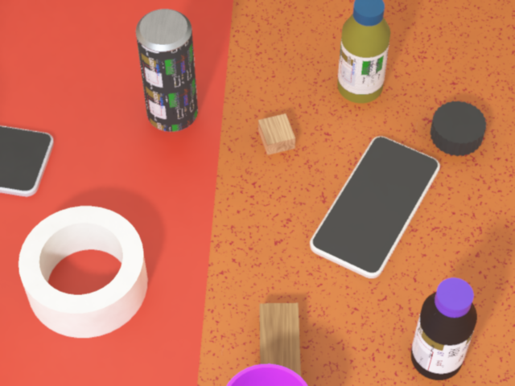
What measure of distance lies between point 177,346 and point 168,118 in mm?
242

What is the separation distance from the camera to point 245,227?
111.5cm

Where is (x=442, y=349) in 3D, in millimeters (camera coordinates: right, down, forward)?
(157, 133, 975)

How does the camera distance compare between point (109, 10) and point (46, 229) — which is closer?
point (46, 229)

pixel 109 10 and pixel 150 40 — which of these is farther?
pixel 109 10

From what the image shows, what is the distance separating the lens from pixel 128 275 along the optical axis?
1.031 meters

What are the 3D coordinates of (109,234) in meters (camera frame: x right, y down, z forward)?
(-0.137, 0.038, 1.064)

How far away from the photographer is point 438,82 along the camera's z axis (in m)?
1.215

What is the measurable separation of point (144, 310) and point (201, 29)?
0.349 meters

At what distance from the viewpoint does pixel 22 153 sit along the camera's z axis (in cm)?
115.4

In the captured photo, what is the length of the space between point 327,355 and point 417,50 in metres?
0.378

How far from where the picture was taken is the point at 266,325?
40.69 inches

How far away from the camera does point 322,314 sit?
106.3 centimetres

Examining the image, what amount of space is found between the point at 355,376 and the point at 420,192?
8.11 inches

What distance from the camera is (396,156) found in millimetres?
1152

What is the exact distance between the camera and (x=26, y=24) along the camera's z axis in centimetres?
126.1

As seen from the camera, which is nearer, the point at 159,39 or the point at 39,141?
the point at 159,39
